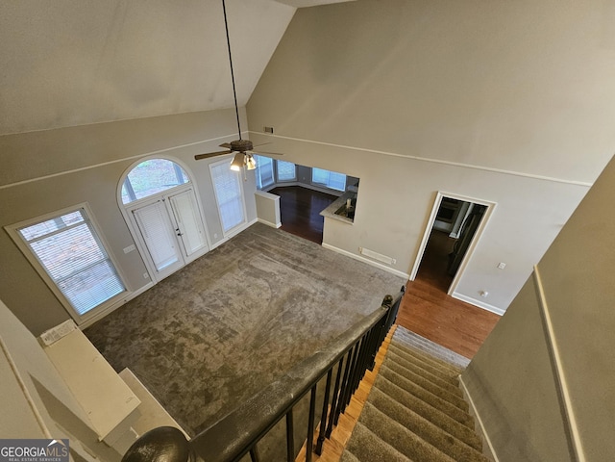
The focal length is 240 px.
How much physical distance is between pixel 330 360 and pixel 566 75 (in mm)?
4560

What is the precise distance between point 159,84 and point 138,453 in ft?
16.4

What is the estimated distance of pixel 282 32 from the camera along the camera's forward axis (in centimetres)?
457

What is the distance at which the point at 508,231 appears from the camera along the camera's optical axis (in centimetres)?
419

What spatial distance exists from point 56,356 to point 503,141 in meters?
6.50

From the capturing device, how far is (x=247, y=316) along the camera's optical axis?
15.6 feet

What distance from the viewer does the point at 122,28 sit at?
290 cm

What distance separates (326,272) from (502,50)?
15.7 feet

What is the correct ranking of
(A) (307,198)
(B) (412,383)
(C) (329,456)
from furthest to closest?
(A) (307,198), (B) (412,383), (C) (329,456)

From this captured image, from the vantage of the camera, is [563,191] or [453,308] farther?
[453,308]

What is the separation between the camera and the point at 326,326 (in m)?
4.57

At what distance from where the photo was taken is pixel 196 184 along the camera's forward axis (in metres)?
5.66

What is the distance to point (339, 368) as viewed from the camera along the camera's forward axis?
129 cm

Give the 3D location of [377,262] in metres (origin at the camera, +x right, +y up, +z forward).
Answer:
(1.70, -0.76, 5.95)

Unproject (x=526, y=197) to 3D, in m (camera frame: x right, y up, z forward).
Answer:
(3.47, 0.53, 3.86)

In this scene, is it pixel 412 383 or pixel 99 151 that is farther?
pixel 99 151

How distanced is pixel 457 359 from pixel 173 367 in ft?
15.0

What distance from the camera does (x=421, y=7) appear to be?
136 inches

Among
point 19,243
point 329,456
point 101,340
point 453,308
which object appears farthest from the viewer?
point 453,308

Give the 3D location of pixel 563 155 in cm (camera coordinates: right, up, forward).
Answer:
(360, 106, 342)

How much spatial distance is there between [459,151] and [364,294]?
3221 millimetres

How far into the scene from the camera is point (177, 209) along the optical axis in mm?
5430

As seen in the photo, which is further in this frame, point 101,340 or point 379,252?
point 379,252
